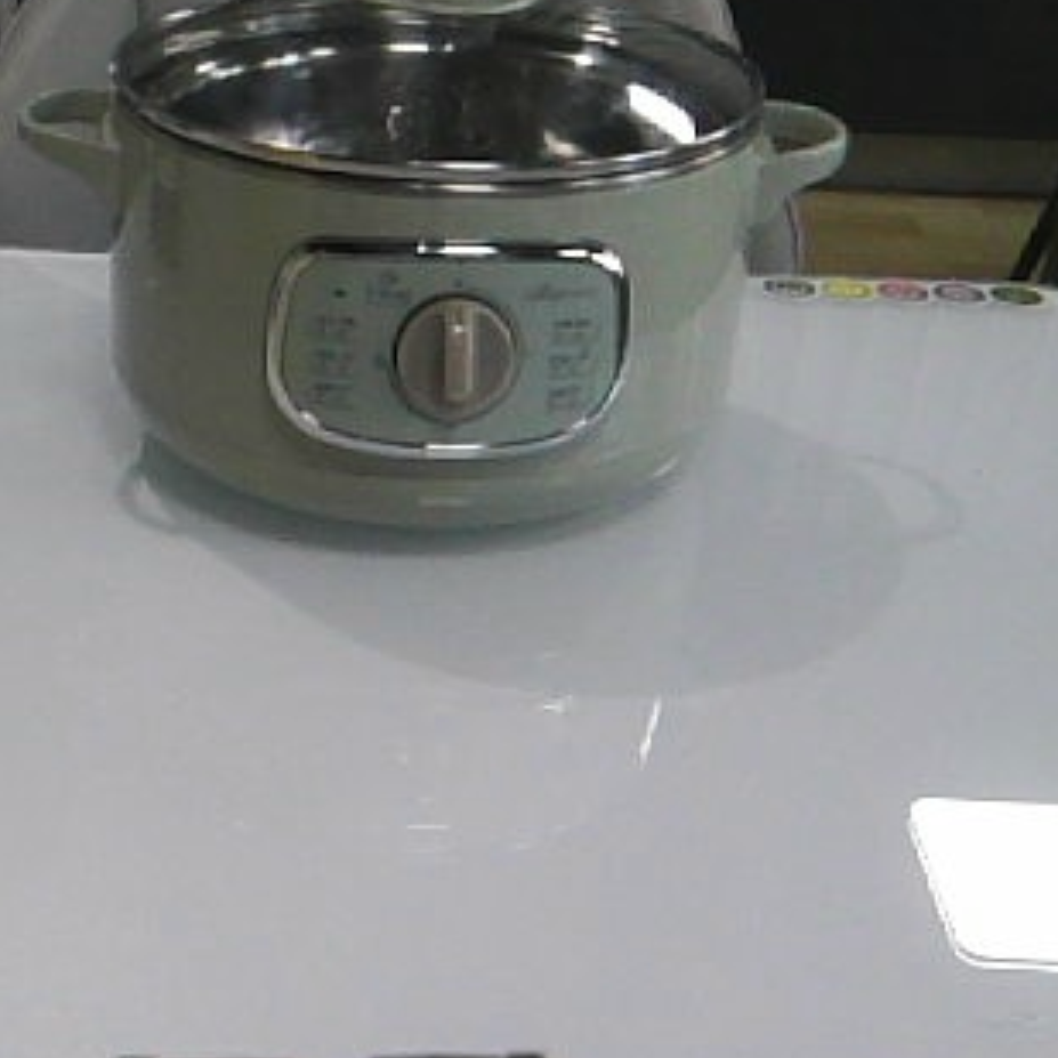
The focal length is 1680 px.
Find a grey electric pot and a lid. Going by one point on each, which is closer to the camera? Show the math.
Grey electric pot: at (429, 248), depth ≈ 54.1 cm
Lid: at (573, 87), depth ≈ 60.8 cm
Depths: 54.1 < 60.8
Closer: grey electric pot
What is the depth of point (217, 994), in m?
0.434
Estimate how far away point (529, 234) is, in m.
0.544
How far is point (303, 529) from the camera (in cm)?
63.7
